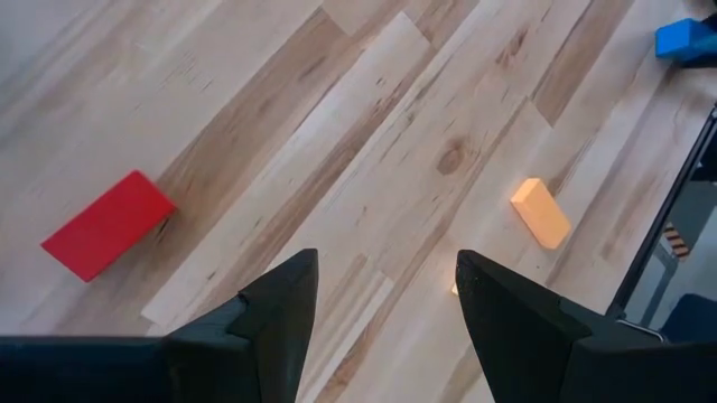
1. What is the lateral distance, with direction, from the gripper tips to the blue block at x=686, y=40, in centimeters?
Probably 31.8 cm to the right.
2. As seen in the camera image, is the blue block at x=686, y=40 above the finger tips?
Yes.
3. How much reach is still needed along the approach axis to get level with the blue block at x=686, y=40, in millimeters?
304 mm ahead.
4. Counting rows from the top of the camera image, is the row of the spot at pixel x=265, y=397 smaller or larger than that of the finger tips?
The row number is larger for the spot at pixel x=265, y=397.
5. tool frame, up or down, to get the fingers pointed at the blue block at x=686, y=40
It's up in the gripper's frame.
